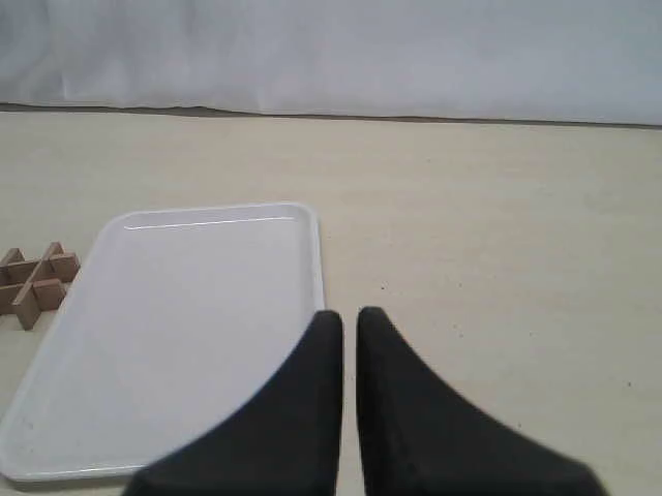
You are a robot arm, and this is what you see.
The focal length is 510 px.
What's the length of the vector from the puzzle at pixel <35, 280> to the point at <511, 442>?
[1] 89.2 centimetres
[2] 42.1 centimetres
[3] 189.1 centimetres

2

How far away from the viewer does the puzzle at pixel <35, 280> sit?
[1] 187.9 centimetres
[2] 67.1 centimetres
[3] 40.1 centimetres
[4] 112.3 centimetres

3

Which sits further from the lens, the point at <133, 447> or the point at <302, 107>?
[1] the point at <133, 447>
[2] the point at <302, 107>

2

Tell me the distance from the viewpoint to the point at <404, 317>.
[1] 37.5 centimetres
[2] 20.1 centimetres

1

what is distance of the point at <247, 416> to the camera
[1] 7.1 centimetres
[2] 10.9 centimetres

1

Find the distance between the point at <493, 274> and the camera.
[1] 41.4 centimetres
[2] 78.5 centimetres
[3] 282.8 centimetres
[4] 149.0 centimetres

1

